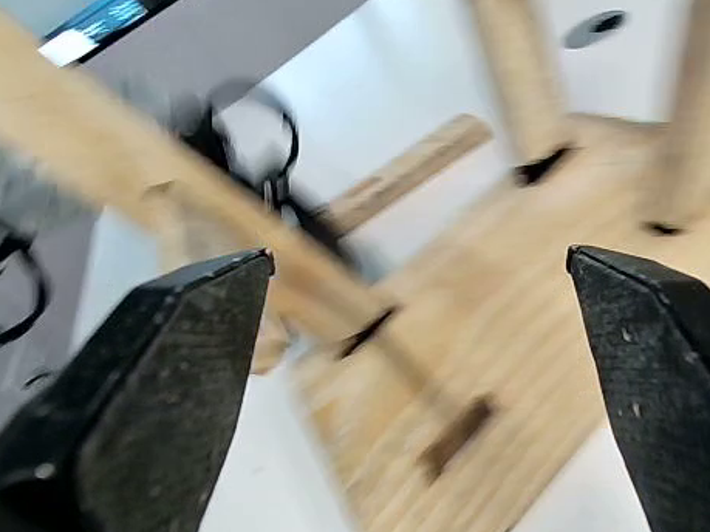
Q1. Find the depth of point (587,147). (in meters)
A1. 0.271 m

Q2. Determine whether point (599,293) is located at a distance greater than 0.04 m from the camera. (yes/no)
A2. Yes

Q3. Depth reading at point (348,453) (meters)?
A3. 0.232 m

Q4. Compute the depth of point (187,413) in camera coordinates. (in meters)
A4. 0.072 m

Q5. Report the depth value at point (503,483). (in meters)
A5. 0.186 m

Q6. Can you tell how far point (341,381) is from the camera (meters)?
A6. 0.262 m

